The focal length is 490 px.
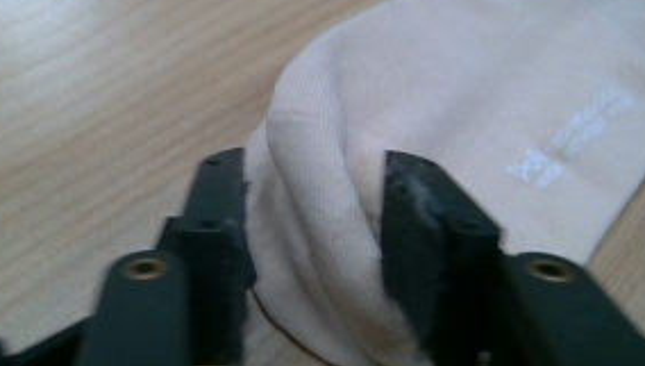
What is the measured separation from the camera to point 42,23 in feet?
0.452

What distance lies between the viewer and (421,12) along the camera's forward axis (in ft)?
0.496

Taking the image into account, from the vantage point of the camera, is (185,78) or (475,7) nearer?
(185,78)

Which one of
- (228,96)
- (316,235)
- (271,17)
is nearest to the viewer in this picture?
(316,235)

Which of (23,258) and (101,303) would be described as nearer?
(101,303)

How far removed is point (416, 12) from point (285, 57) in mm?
41

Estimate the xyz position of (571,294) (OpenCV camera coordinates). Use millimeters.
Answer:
(32, 14, 67)

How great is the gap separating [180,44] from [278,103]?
0.061m

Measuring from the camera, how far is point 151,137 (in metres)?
0.124

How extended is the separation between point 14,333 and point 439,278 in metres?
0.083

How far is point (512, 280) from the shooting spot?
0.228 ft

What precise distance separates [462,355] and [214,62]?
0.340ft

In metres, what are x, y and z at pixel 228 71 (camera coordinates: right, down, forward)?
(-0.028, -0.032, 0.142)

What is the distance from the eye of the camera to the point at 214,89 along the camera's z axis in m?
0.137

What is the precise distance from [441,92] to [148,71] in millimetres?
81

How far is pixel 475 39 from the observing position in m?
0.152

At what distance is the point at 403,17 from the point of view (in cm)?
14.7

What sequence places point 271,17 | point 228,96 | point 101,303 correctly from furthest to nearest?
point 271,17 → point 228,96 → point 101,303

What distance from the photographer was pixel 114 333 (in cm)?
5.5

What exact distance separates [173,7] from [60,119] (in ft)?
0.176

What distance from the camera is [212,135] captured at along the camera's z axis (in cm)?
12.8

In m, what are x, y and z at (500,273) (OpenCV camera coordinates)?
(0.025, 0.013, 0.073)

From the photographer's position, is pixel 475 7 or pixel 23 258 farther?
pixel 475 7
